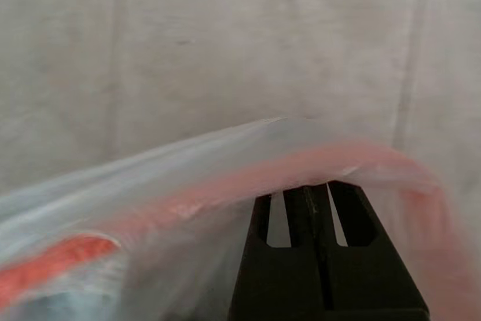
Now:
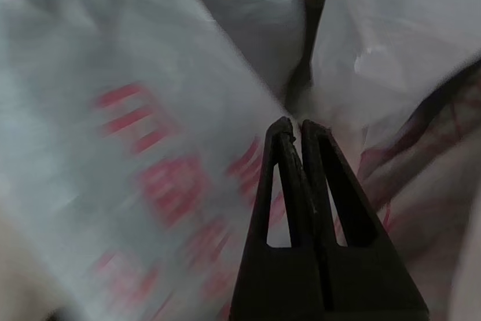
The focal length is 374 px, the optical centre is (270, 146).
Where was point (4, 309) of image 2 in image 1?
out of view
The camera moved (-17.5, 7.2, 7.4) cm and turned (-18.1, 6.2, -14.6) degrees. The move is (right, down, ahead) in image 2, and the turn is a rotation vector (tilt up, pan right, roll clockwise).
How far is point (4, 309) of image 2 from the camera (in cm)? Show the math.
Match in image 1: out of view, so can't triangulate
Estimated depth ~ 57.4 cm
